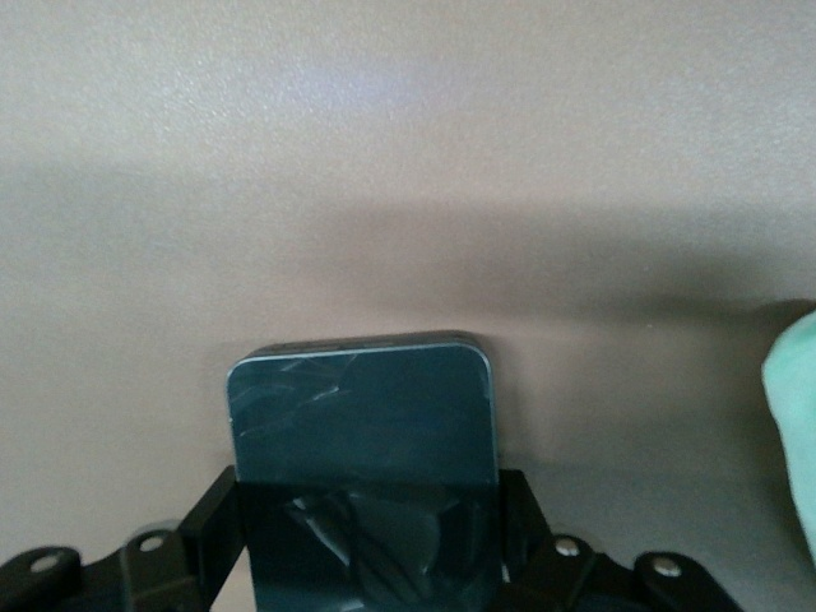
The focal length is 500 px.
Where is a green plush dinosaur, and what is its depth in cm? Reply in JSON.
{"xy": [788, 369], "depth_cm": 12.4}
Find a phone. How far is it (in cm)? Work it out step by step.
Pixel: (366, 468)
Endpoints: (239, 485), (497, 469)
Span in pixels = √((497 − 239)² + (485 − 469)²) = 258 px
True span ≈ 7.4 cm
Distance = focal length × true span ÷ span in pixels = 500 × 7.4 ÷ 258 = 14.3 cm
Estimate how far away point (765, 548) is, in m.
0.155
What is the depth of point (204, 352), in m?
0.150
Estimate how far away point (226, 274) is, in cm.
14.3
